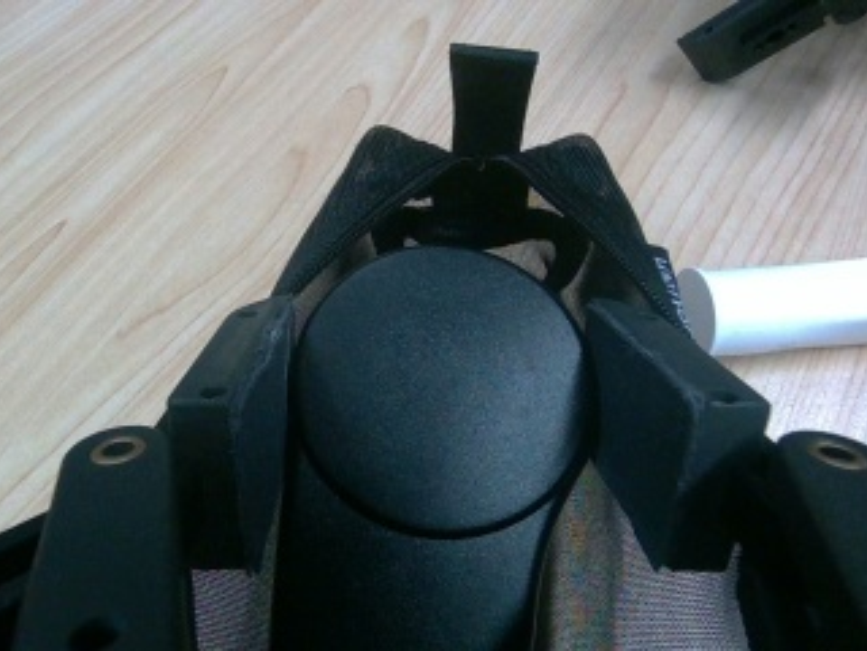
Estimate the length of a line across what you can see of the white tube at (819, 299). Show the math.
Real size ≈ 2.2 cm
Edges: (817, 263), (823, 344)
Apparent size = sqrt((823 - 817)^2 + (344 - 263)^2) = 81 px
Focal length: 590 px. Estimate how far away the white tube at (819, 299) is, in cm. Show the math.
Distance from the camera = focal length * real size / apparent size = 590 * 2.2 / 81 = 16.0 cm
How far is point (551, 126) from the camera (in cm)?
22.4
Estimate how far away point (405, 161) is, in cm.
13.1
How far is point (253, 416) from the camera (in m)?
0.08
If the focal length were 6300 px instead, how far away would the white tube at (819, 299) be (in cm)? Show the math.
Distance from the camera = focal length * real size / apparent size = 6300 * 2.2 / 81 = 171.1 cm
